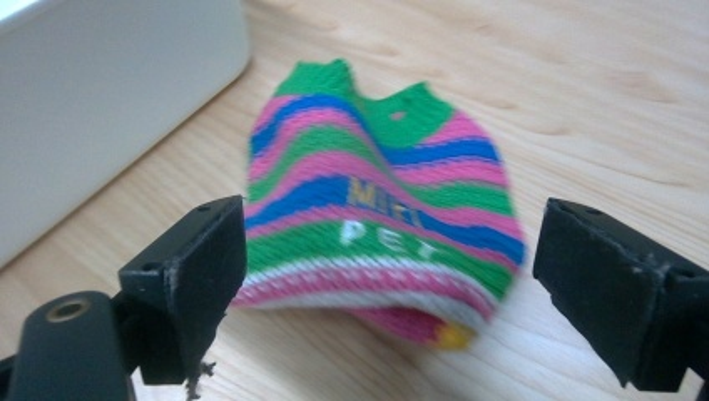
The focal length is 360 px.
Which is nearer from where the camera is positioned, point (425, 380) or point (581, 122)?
point (425, 380)

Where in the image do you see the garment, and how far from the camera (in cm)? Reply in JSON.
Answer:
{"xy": [377, 208], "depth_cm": 12.9}

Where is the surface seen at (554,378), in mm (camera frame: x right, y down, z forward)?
(83, 74, 149)

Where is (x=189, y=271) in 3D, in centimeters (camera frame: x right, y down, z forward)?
(-3.1, 1.4, 6.9)

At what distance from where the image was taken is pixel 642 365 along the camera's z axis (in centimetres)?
6.6

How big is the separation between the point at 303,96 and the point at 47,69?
0.317 ft

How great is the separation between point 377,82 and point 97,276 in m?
0.184

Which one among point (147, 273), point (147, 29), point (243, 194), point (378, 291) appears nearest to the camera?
point (147, 273)

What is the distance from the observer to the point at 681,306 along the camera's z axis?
0.061m

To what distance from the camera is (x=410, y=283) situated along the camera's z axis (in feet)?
0.364

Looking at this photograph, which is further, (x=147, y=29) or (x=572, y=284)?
(x=147, y=29)

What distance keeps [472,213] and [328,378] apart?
0.306 feet

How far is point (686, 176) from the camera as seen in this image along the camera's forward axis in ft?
0.649

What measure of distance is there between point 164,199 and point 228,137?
48 mm

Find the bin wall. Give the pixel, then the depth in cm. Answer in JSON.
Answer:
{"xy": [101, 92], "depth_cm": 15.5}

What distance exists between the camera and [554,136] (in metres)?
0.210

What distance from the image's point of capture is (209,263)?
7.6 centimetres

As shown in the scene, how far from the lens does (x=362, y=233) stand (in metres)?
0.119

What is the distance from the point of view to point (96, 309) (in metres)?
0.060
